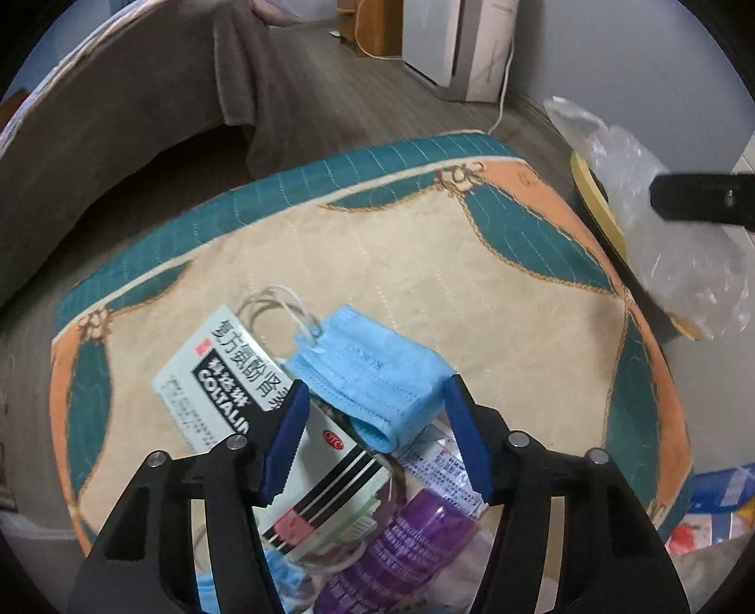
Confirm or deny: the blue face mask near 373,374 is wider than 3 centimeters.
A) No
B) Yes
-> B) Yes
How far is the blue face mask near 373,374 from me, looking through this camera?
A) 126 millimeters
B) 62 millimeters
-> A) 126 millimeters
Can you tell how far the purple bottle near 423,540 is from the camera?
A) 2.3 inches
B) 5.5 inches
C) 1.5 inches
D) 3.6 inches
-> D) 3.6 inches
